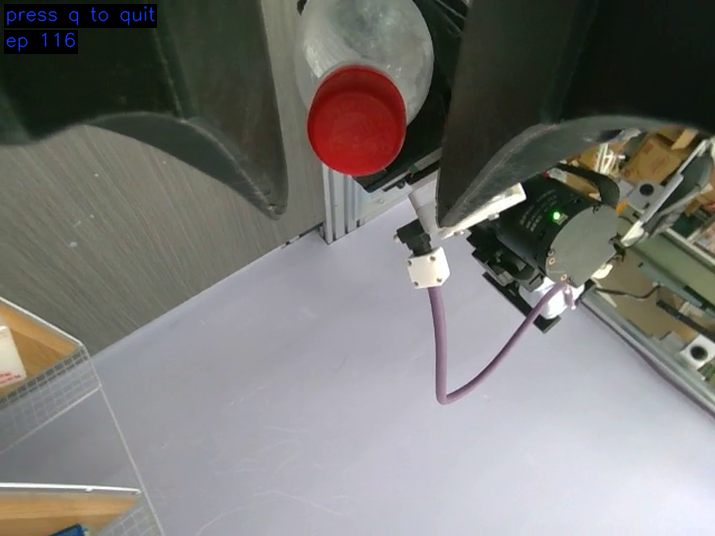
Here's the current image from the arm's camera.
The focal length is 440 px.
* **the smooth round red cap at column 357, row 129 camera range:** 12.9 centimetres.
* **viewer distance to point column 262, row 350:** 74.4 centimetres.
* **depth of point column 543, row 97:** 6.6 centimetres.
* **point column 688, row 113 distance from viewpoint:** 4.2 centimetres.
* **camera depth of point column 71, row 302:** 56.2 centimetres.
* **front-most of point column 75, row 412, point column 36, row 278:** Point column 36, row 278.
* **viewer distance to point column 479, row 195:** 11.1 centimetres.
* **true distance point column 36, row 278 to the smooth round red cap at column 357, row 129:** 53.1 centimetres.
